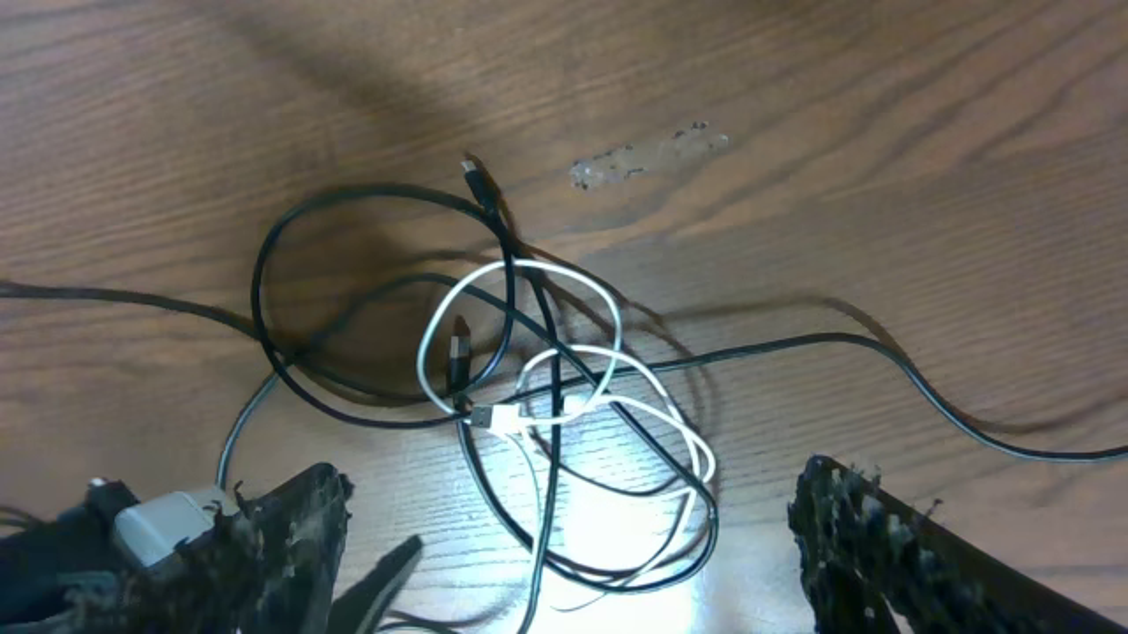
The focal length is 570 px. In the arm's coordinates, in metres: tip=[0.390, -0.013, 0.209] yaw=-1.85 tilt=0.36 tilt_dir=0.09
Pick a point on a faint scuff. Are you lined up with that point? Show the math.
Faint scuff: at (660, 155)
Where the gripper would land: (614, 343)
Error right in the picture ≈ 0.022 m
Error up in the picture ≈ 0.098 m
Picture right, in the arm's axes = (cos(yaw), sin(yaw)) = (cos(-1.85), sin(-1.85)) = (-0.276, -0.961)
Picture up, in the arm's axes = (-sin(yaw), cos(yaw)) = (0.961, -0.276)
Move = error right * picture right + error up * picture up = 0.022 * (-0.276, -0.961) + 0.098 * (0.961, -0.276) = (0.088, -0.048) m
Target = tip + move = (0.390, -0.013) + (0.088, -0.048) = (0.478, -0.061) m
Length of the move = sqrt(0.088^2 + (-0.048)^2) = 0.100 m
Lined up (within 0.02 m)? 0.100 >= 0.02, so no
